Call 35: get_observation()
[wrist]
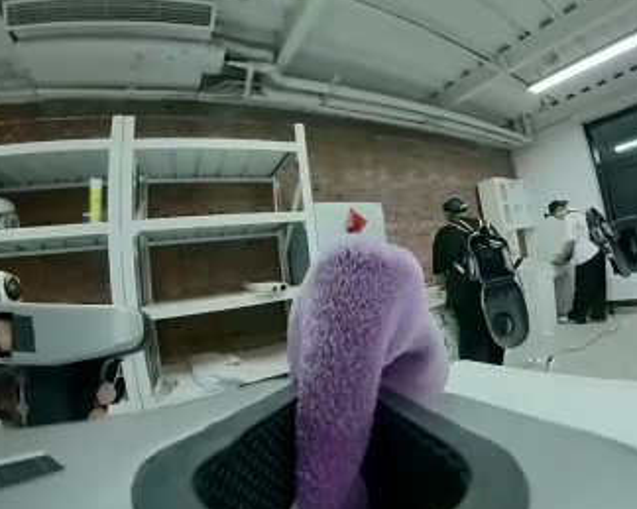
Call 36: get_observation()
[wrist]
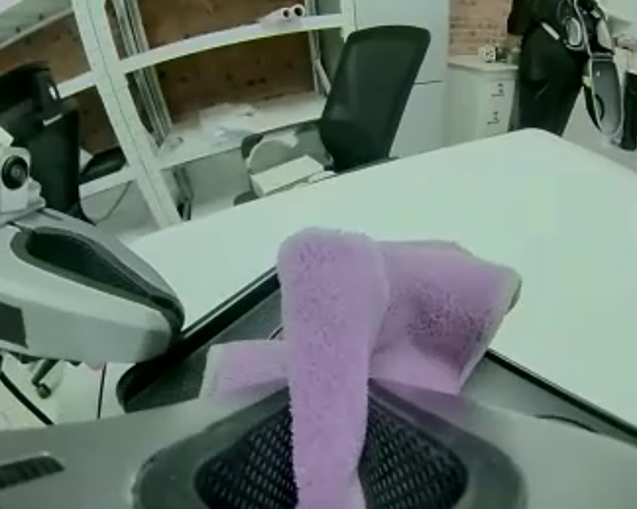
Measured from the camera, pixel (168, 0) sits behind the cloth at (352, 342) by 1.14m.
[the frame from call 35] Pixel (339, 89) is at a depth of 2.17m.
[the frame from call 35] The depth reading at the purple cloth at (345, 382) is 0.08m.
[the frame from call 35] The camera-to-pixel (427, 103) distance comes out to 3.07m.
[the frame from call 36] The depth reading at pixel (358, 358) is 0.08m.
